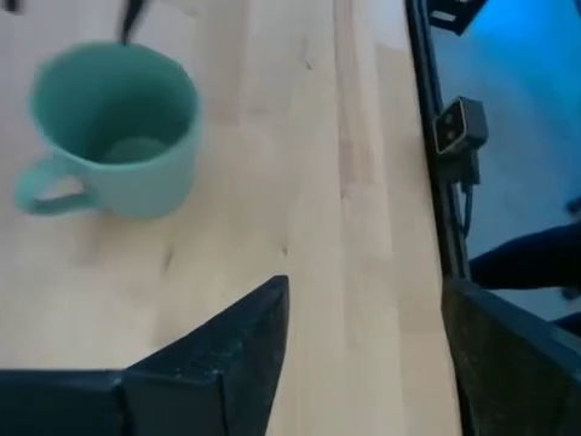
<question>At what distance from the camera does the mug at <119, 127> appear, in cm? Tell me briefly.</question>
<answer>The mug at <119, 127> appears at a camera distance of 31.0cm.</answer>
<question>In this picture, how far from the camera is the surface at <554, 96>, in cm? Tell me briefly.</question>
<answer>In camera coordinates, the surface at <554, 96> has a depth of 167.5cm.</answer>
<question>In the actual world, the surface at <418, 84> is how far from the mug at <119, 127>, in cm? Tell me briefly.</question>
<answer>A string stretched from the surface at <418, 84> to the mug at <119, 127> would measure 31.2cm.</answer>
<question>Range to the surface at <448, 382>, in cm? Tell me briefly.</question>
<answer>Looking through the camera, the surface at <448, 382> is about 31.9cm away.</answer>
<question>From this vantage point, how far off is the surface at <225, 268>, in cm? Tell me briefly.</question>
<answer>From the lens, the surface at <225, 268> is about 31.5cm away.</answer>
